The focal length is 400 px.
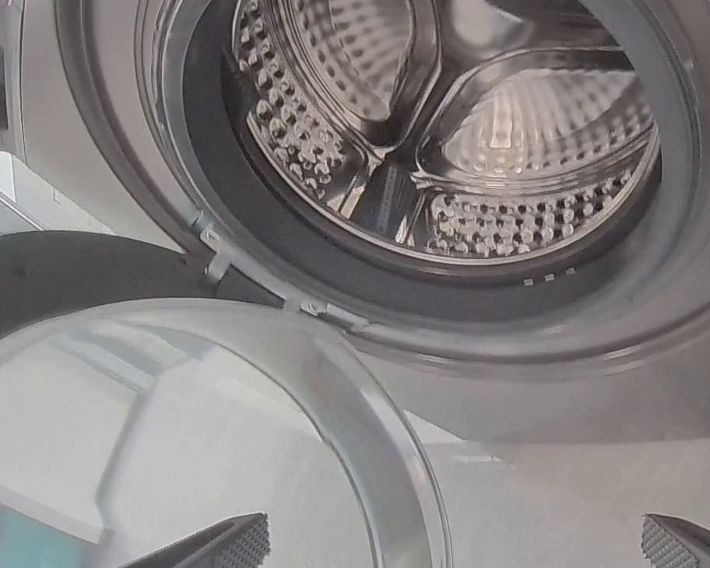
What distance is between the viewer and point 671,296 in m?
0.20

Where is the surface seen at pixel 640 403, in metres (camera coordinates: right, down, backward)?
(0.276, 0.117, -0.320)

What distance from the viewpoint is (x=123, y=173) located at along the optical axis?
30.8 cm

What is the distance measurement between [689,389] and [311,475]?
0.91m

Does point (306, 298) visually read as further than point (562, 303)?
Yes

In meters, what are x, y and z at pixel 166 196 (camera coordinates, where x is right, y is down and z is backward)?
(-0.153, -0.070, -0.321)

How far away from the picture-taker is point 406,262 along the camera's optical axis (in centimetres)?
38.6

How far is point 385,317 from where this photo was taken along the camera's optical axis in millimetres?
357

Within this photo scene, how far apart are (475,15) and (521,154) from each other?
164mm

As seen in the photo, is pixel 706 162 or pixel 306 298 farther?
pixel 306 298

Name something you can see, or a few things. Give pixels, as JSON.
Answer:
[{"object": "door glass", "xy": [158, 530]}, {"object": "drum", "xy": [455, 110]}]

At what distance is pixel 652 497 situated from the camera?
0.37 metres

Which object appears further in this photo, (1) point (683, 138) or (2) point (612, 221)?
(2) point (612, 221)

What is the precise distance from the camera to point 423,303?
0.36 meters

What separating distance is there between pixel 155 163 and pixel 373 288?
20.4 cm

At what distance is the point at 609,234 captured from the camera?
24.9cm

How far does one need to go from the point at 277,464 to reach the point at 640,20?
1177 millimetres

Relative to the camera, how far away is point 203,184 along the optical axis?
10.99 inches
